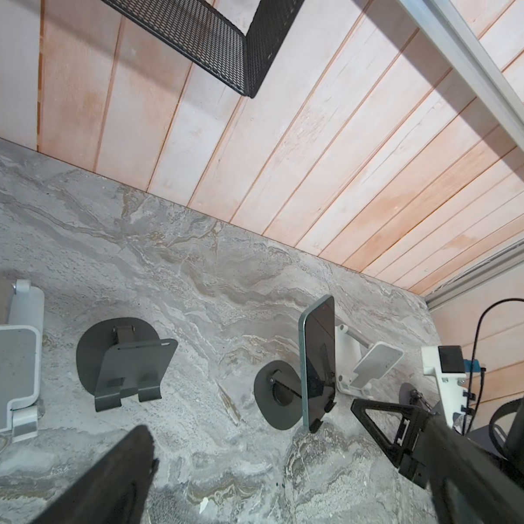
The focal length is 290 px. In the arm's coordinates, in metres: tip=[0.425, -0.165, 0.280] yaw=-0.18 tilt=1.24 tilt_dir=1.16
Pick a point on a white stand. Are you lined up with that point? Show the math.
White stand: pixel (358, 370)
Going straight down, the gripper lands at: (118, 505)
Offset right in the image ≈ 0.285 m
Offset up in the image ≈ 0.163 m
Image right, in the arm's axes = (cos(yaw), sin(yaw)) = (cos(-0.18), sin(-0.18)) = (0.984, -0.179)
Image up, in the arm's axes = (-sin(yaw), cos(yaw)) = (0.179, 0.984)
Move = offset right * image right + offset up * image up = 0.285 * (0.984, -0.179) + 0.163 * (0.179, 0.984) = (0.310, 0.109) m
Goal = tip + move = (0.425, -0.165) + (0.310, 0.109) = (0.735, -0.056) m
Distance to move = sqrt(0.310^2 + 0.109^2) = 0.329 m
Lined up (within 0.02 m)? 0.329 >= 0.02, so no
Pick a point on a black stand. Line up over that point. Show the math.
Black stand: pixel (122, 355)
Going straight down, the gripper lands at: (118, 505)
Offset right in the image ≈ -0.042 m
Offset up in the image ≈ 0.089 m
Image right, in the arm's axes = (cos(yaw), sin(yaw)) = (cos(-0.18), sin(-0.18)) = (0.984, -0.179)
Image up, in the arm's axes = (-sin(yaw), cos(yaw)) = (0.179, 0.984)
Move = offset right * image right + offset up * image up = -0.042 * (0.984, -0.179) + 0.089 * (0.179, 0.984) = (-0.025, 0.095) m
Goal = tip + move = (0.425, -0.165) + (-0.025, 0.095) = (0.400, -0.070) m
Distance to move = sqrt((-0.025)^2 + 0.095^2) = 0.098 m
Lined up already (within 0.02 m)? 0.098 >= 0.02, so no
